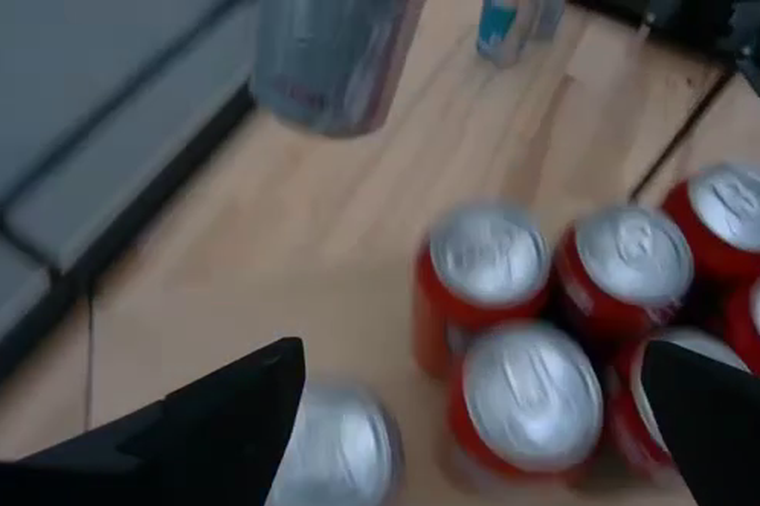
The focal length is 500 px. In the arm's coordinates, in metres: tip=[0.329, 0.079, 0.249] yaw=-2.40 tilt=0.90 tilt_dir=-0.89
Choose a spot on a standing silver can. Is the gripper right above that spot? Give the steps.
Standing silver can: pixel (330, 456)
Where the gripper would land: (422, 499)
Error right in the picture ≈ -0.040 m
Error up in the picture ≈ -0.002 m
Picture right, in the arm's axes = (cos(yaw), sin(yaw)) = (cos(-2.40), sin(-2.40)) = (-0.737, -0.675)
Picture up, in the arm's axes = (-sin(yaw), cos(yaw)) = (0.675, -0.737)
Move = error right · picture right + error up · picture up = -0.040 · (-0.737, -0.675) + (-0.002) · (0.675, -0.737) = (0.028, 0.028) m
Goal = tip + move = (0.329, 0.079) + (0.028, 0.028) = (0.357, 0.107) m
Length of the move = √(0.028² + 0.028²) = 0.040 m
Lined up (within 0.02 m)? 0.040 ≥ 0.02, so no
